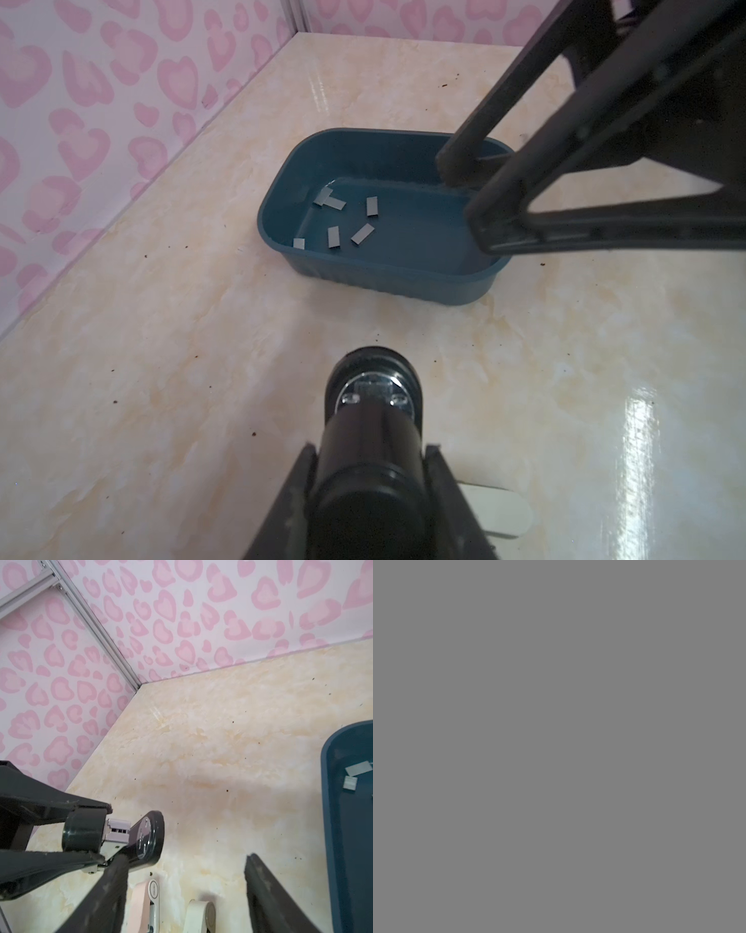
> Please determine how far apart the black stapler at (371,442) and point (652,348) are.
around 31 centimetres
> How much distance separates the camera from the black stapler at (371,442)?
around 8 centimetres
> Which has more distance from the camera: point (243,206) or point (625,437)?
point (243,206)
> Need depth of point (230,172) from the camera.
around 48 centimetres
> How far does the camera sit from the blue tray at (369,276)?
around 31 centimetres
